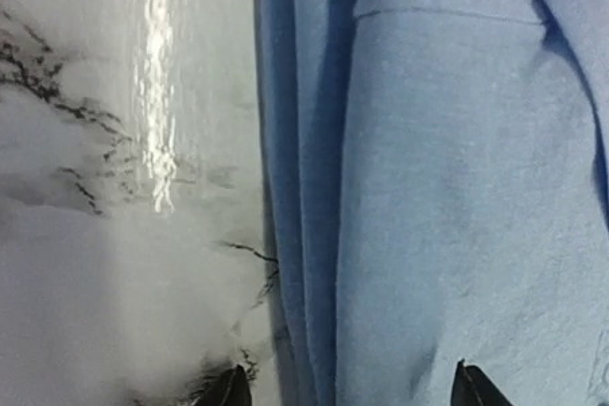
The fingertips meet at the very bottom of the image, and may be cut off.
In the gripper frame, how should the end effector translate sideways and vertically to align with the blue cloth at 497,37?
0.038 meters to the right; 0.069 meters up.
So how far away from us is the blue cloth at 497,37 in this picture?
About 0.111 meters.
